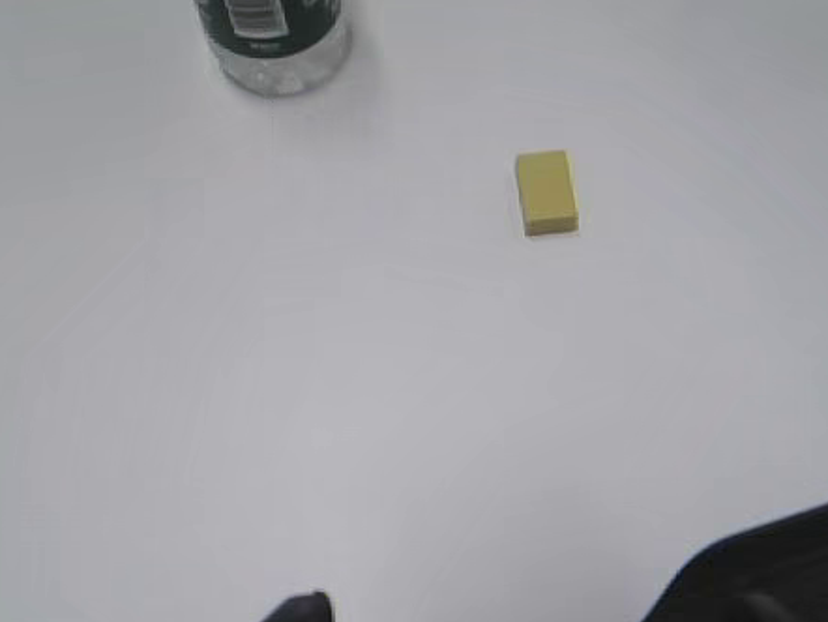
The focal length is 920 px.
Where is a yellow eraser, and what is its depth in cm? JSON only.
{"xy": [544, 175], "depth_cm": 37.9}
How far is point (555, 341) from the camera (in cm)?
36.3
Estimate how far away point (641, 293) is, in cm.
37.2
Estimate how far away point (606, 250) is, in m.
0.380
